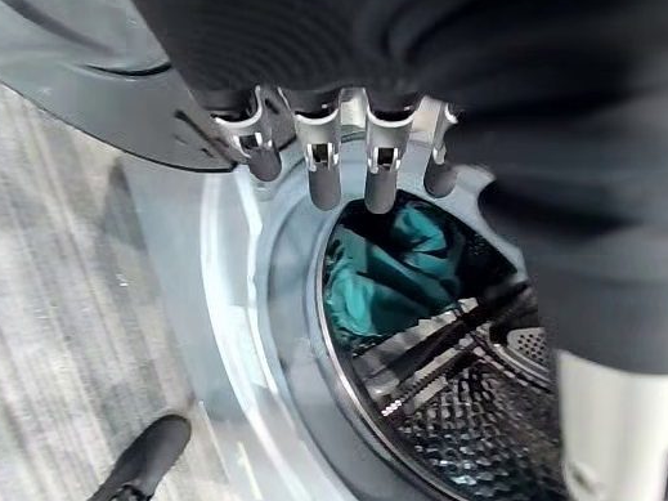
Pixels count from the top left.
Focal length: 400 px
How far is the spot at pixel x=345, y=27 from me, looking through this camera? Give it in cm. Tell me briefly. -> The depth is 6.7 centimetres.
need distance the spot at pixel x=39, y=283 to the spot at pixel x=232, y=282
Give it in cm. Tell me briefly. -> approx 29.5 centimetres
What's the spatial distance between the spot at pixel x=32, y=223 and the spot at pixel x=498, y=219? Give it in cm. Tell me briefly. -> 63.3 centimetres
